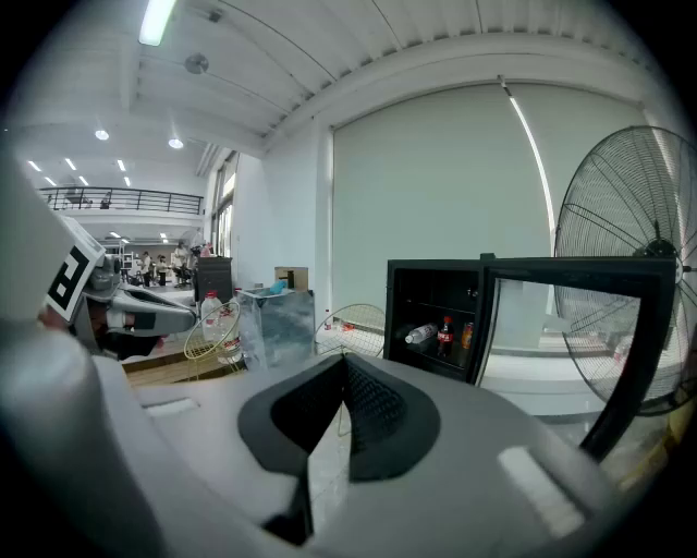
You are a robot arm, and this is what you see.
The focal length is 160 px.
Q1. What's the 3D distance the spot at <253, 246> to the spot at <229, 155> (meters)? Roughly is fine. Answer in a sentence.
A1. Measured in 3D, the distance from the spot at <253, 246> to the spot at <229, 155> is 4.5 m.

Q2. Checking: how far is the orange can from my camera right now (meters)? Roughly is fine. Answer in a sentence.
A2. The depth of the orange can is 0.6 m.

